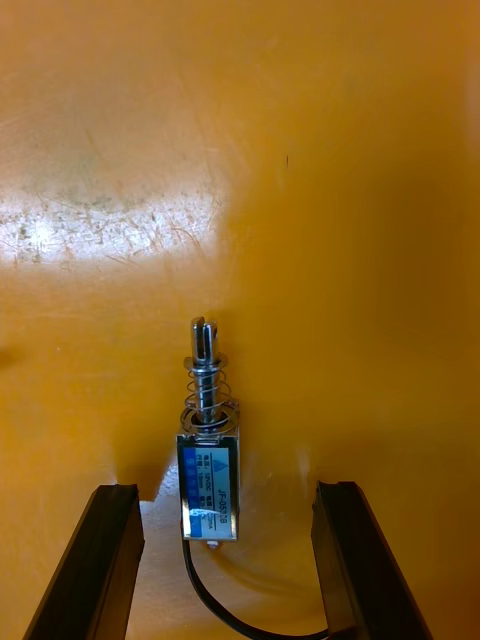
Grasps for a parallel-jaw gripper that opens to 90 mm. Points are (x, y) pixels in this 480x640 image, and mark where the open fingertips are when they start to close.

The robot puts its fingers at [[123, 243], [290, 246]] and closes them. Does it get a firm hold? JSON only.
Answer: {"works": false, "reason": "misses"}

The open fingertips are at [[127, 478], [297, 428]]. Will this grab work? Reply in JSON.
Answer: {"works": true}

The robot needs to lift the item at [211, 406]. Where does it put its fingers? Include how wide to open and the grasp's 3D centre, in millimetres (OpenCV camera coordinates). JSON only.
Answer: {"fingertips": [[136, 417], [285, 417]], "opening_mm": 37, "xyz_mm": [-5, 26, 97]}

